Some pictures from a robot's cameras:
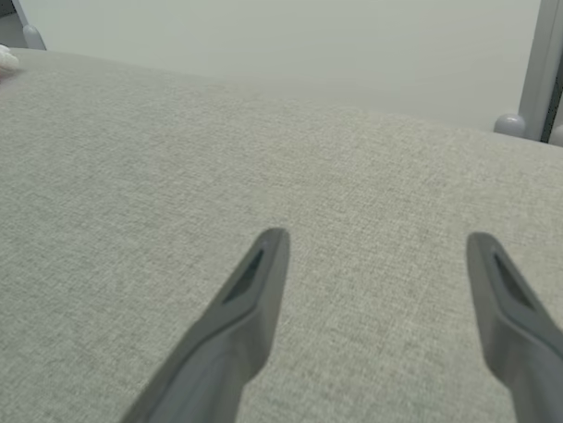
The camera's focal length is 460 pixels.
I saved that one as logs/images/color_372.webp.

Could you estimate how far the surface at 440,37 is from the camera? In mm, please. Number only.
515
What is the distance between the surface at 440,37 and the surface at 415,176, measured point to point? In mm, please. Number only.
362
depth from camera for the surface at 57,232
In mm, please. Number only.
225
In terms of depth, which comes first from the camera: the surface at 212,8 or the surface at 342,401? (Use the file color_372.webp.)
surface at 342,401
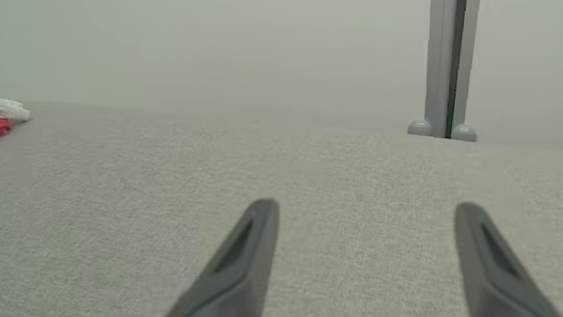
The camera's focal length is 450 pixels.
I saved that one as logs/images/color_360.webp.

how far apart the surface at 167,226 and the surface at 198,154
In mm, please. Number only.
103
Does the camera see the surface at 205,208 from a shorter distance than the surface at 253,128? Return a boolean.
true
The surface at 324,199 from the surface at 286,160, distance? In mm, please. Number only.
72
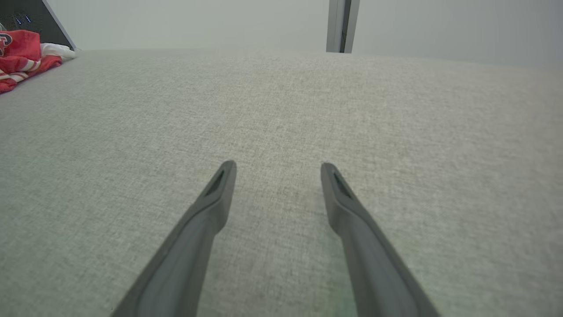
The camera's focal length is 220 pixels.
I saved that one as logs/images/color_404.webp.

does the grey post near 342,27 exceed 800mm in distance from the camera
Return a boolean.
false
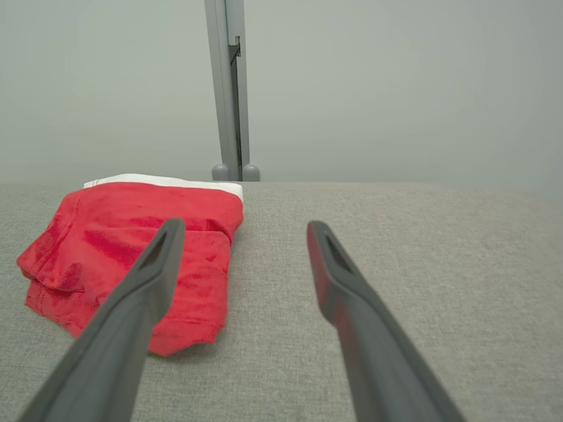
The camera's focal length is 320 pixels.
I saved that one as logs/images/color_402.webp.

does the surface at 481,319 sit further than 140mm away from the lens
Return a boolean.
true
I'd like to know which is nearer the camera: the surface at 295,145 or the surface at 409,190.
surface at 409,190
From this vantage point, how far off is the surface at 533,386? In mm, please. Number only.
195
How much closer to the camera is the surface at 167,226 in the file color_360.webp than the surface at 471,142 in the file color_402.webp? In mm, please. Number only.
320
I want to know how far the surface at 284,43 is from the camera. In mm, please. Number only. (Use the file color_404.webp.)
540
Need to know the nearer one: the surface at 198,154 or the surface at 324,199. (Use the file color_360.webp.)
surface at 324,199
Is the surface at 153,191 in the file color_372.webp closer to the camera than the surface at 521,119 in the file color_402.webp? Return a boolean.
true
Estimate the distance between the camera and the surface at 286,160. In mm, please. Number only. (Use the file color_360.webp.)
375
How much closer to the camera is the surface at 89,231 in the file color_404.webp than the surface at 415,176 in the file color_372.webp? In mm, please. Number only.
123
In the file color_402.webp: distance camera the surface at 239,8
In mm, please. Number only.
510
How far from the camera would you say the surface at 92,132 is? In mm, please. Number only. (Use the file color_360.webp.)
477
